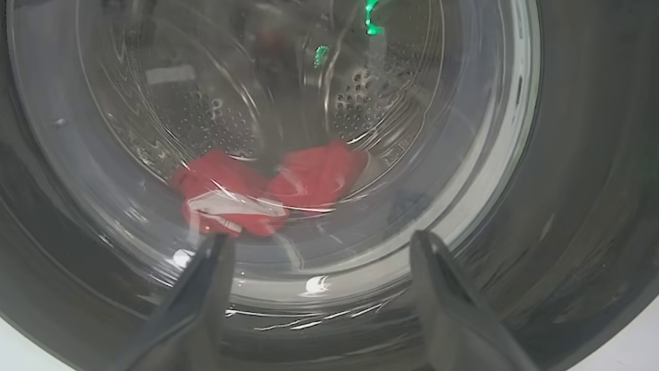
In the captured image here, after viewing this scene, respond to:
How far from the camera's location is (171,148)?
0.37 m

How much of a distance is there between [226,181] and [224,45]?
11.6 centimetres

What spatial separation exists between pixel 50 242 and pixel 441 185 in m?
0.29

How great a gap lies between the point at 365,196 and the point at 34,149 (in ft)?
0.82

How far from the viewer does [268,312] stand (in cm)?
34.1

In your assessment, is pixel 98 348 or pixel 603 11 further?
pixel 98 348

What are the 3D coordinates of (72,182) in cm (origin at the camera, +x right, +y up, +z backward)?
(-18.7, 0.2, -32.3)

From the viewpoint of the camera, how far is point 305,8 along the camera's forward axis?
0.33 meters

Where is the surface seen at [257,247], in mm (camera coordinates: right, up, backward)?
(-59, -52, -375)

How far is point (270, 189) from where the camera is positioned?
0.40m

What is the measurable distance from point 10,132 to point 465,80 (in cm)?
31.4

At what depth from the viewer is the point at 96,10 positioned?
293mm

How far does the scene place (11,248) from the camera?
298 millimetres

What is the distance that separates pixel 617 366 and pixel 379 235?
570 mm

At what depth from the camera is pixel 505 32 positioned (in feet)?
0.96

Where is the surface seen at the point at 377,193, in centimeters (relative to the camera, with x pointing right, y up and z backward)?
(4.1, -0.7, -38.2)

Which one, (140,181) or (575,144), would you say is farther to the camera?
(140,181)

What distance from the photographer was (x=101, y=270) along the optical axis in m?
0.33

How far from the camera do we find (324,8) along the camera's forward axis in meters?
0.33

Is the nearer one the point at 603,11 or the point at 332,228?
the point at 603,11

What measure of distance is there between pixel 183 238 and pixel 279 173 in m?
0.10
